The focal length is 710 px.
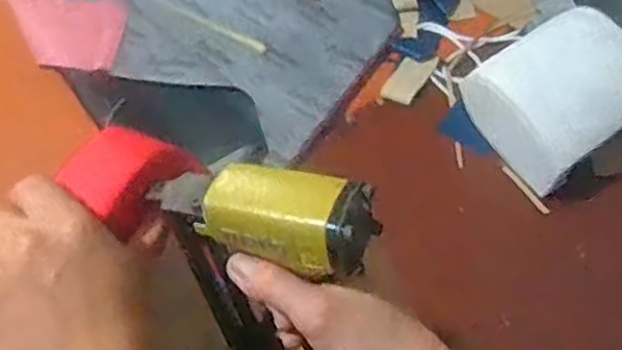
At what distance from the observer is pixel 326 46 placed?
3.376ft

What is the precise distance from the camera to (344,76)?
0.999m

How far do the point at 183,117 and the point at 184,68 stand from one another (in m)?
0.086

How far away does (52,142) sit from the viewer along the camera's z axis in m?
0.972

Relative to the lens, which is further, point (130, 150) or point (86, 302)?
point (130, 150)

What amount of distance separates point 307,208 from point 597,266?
623 mm

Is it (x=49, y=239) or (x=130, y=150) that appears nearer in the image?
(x=49, y=239)

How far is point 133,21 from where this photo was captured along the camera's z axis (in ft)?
3.511

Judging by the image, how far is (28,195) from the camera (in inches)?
16.18

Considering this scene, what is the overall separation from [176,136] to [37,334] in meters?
0.620

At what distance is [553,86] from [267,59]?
15.88 inches

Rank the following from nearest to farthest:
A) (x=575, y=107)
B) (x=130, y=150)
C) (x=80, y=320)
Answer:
(x=80, y=320) < (x=130, y=150) < (x=575, y=107)

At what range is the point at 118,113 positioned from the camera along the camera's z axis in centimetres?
98.4

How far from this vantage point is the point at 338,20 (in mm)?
1056

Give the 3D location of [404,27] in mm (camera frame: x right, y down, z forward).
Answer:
(139, -220, 1056)

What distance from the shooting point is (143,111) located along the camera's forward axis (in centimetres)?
98.4

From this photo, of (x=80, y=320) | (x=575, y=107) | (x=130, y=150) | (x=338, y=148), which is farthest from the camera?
(x=338, y=148)

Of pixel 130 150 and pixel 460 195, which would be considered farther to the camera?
pixel 460 195

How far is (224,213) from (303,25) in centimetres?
70.0

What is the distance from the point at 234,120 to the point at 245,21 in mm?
180

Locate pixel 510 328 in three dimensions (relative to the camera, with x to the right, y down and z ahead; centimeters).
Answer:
(24.8, 19.1, 87.5)

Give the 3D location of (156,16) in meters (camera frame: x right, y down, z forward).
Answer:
(-0.228, -0.236, 1.079)

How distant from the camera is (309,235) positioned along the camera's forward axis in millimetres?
379
